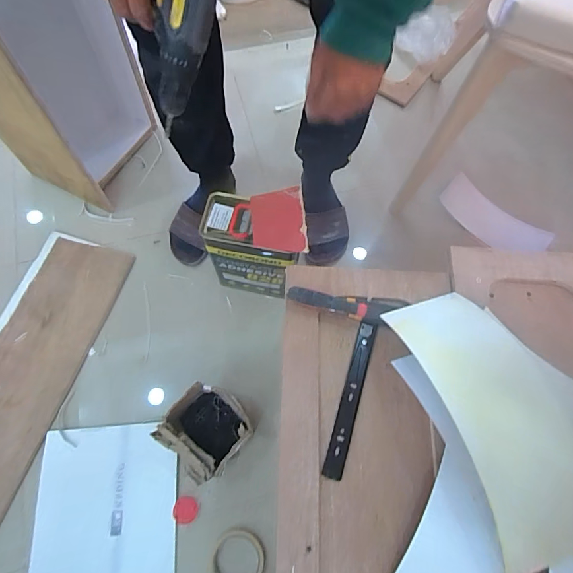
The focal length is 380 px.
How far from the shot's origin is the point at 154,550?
0.653 metres

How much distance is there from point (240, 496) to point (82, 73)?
88.9cm

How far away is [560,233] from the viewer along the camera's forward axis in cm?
83.1

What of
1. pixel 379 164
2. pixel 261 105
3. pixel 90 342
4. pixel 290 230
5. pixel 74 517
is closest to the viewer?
pixel 290 230

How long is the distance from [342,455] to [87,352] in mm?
565

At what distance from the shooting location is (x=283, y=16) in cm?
109.5

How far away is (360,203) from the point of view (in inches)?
45.27

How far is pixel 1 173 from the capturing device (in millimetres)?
1081

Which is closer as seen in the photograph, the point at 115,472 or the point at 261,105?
the point at 115,472

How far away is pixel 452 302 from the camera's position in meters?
0.529

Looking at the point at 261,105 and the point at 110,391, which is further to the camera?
the point at 261,105

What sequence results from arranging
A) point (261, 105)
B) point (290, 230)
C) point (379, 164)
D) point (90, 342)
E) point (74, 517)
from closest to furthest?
point (290, 230) < point (74, 517) < point (90, 342) < point (261, 105) < point (379, 164)

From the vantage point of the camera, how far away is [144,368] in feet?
2.558

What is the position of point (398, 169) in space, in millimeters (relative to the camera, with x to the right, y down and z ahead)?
(334, -349, 1131)

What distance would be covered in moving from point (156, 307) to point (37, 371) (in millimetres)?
255

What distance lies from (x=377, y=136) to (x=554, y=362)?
2.705 feet

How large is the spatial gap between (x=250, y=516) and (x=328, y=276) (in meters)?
0.469

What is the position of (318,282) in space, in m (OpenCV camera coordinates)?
(0.046, -0.005, 0.548)

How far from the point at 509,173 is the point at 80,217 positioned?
1.003 meters

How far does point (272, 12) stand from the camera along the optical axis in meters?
1.083

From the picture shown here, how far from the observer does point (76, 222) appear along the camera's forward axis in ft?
2.869

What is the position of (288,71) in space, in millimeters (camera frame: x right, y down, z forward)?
(7, -612, 1080)
